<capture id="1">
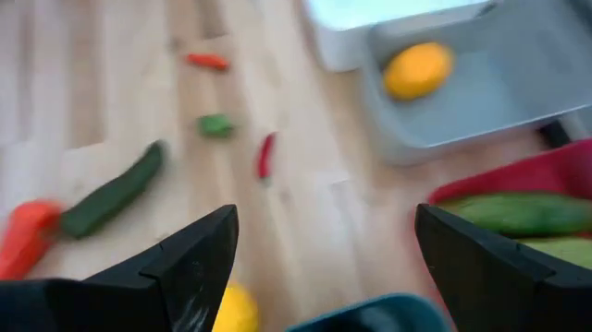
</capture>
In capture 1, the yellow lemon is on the right.
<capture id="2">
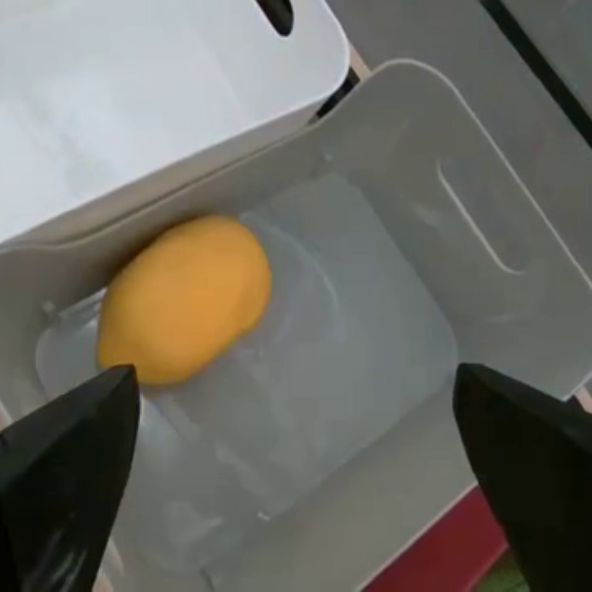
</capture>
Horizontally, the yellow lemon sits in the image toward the left.
